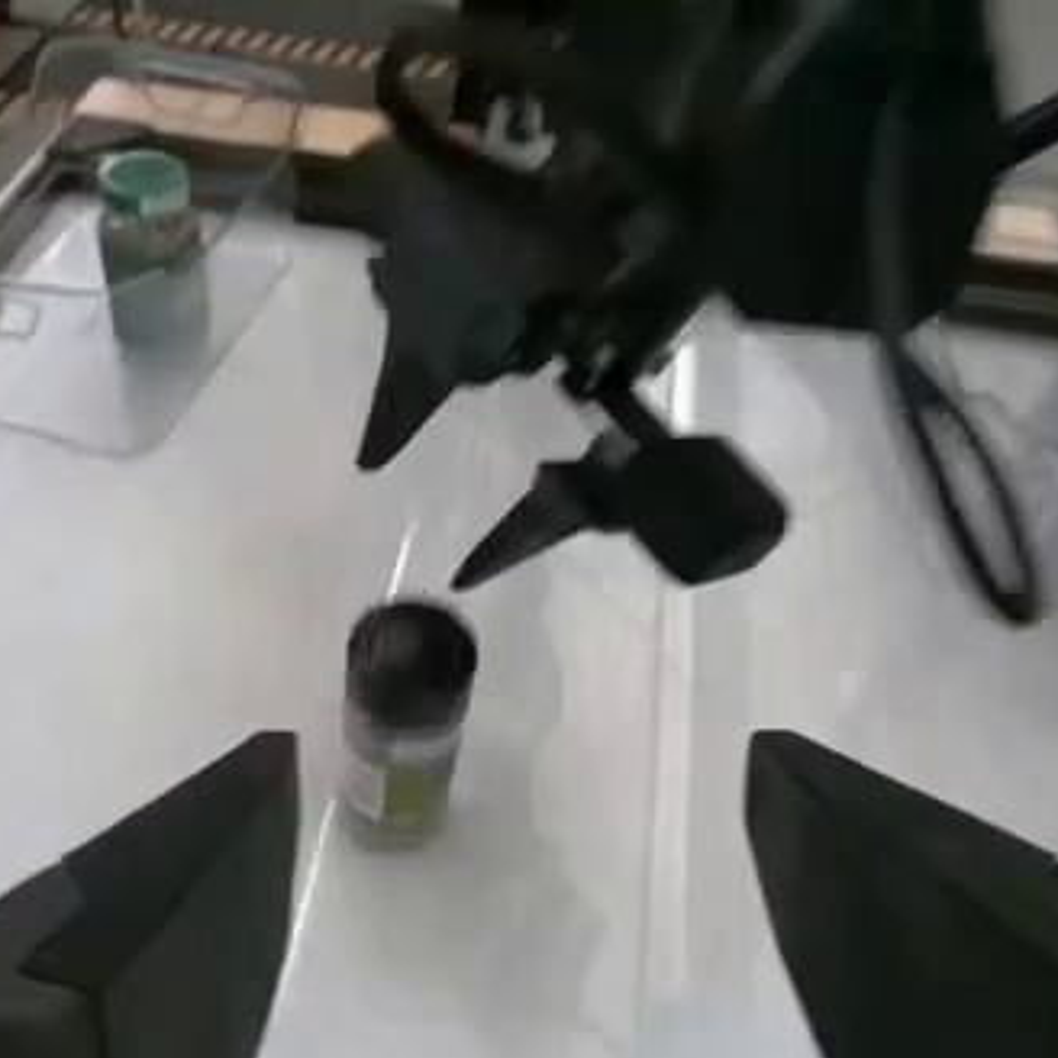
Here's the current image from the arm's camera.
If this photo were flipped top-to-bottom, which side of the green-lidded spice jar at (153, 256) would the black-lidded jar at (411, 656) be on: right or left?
right

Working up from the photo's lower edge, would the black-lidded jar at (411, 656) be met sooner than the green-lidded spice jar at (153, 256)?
yes

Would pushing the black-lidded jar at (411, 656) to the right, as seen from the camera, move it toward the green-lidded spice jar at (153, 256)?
no

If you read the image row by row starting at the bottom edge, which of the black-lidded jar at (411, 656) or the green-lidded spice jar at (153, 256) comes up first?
the black-lidded jar

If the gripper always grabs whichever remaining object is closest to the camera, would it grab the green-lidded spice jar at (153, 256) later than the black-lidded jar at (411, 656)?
yes

